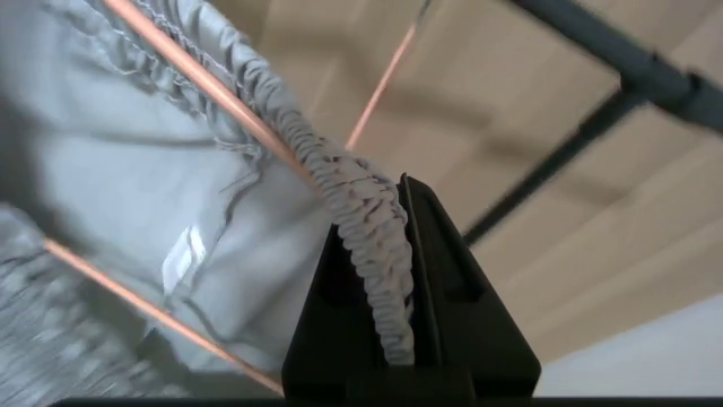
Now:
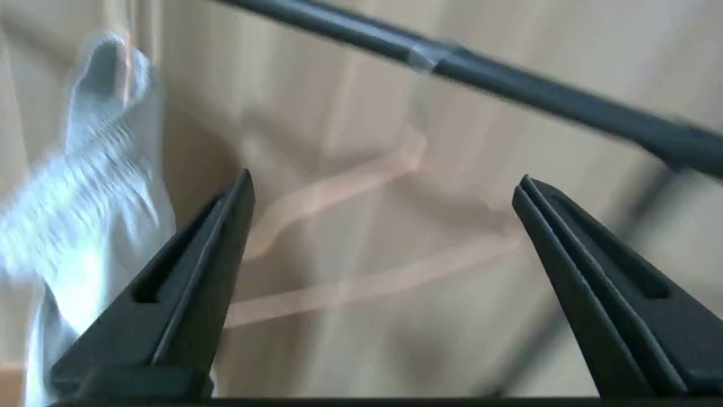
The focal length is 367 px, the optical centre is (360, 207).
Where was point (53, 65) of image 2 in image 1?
out of view
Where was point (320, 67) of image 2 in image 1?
out of view
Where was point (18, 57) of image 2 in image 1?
out of view
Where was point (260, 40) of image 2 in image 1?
out of view
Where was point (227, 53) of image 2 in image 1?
out of view
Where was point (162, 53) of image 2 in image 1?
out of view
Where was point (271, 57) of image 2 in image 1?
out of view
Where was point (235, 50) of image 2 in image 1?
out of view
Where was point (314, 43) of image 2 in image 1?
out of view
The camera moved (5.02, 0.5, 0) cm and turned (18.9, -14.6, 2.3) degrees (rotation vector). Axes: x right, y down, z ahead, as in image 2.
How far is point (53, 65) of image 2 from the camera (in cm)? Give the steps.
Same point in image 1: out of view, so can't triangulate
Estimated depth ≈ 53.2 cm
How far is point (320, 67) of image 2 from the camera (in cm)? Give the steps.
Same point in image 1: out of view, so can't triangulate
Estimated depth ≈ 47.7 cm
